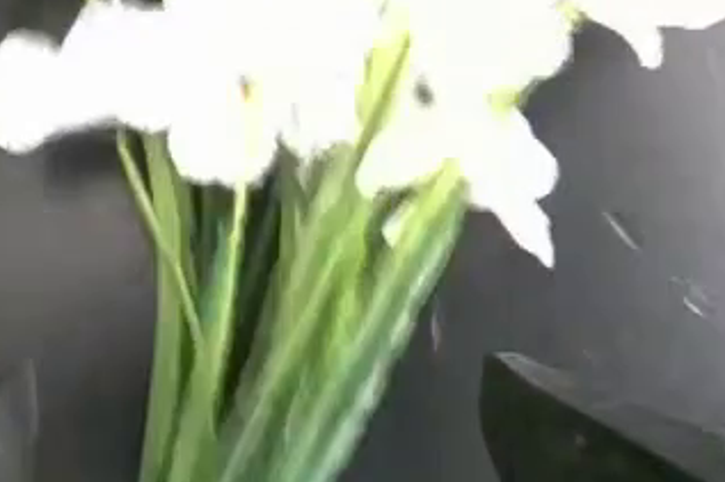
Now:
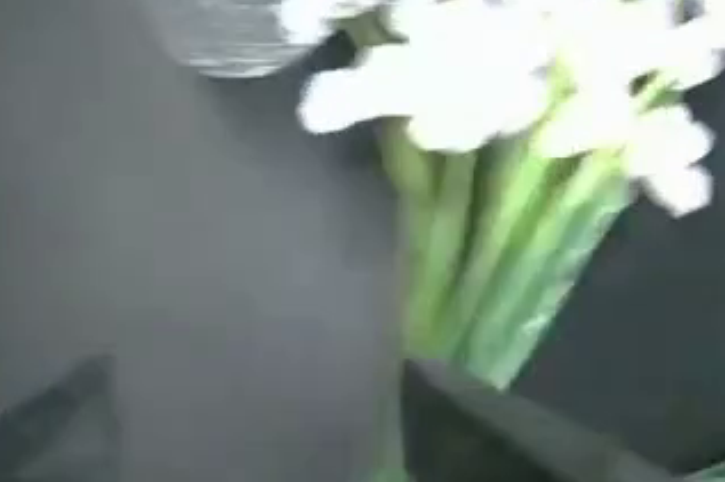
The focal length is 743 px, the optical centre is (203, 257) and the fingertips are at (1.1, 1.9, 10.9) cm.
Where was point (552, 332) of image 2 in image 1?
[357, 453]
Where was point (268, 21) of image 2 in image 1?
out of view
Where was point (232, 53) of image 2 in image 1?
out of view
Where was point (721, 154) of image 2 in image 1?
[563, 186]
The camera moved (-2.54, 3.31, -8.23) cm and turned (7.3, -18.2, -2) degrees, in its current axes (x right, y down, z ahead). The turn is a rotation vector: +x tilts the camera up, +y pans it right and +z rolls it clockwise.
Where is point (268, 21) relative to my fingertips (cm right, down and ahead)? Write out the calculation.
In image 1: out of view, so can't triangulate
Depth by eye ≈ 22.6 cm
Right of the camera = (x - centre x) · depth / focal length = (268 - 203) · 22.6 / 743 = 2.0 cm
Down from the camera = (y - centre y) · depth / focal length = (21 - 257) · 22.6 / 743 = -7.2 cm
From the fingertips = (right, down, depth) - fingertips = (2.0, -7.2, 22.6) - (1.1, 1.9, 10.9) = (0.9, -9.1, 11.7) cm
Between the fingers? no
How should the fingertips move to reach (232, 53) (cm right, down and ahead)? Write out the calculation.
In image 1: out of view, so can't triangulate
Depth by eye ≈ 24.1 cm
Right of the camera = (x - centre x) · depth / focal length = (232 - 203) · 24.1 / 743 = 0.9 cm
Down from the camera = (y - centre y) · depth / focal length = (53 - 257) · 24.1 / 743 = -6.6 cm
From the fingertips = (right, down, depth) - fingertips = (0.9, -6.6, 24.1) - (1.1, 1.9, 10.9) = (-0.2, -8.5, 13.2) cm
Between the fingers? no
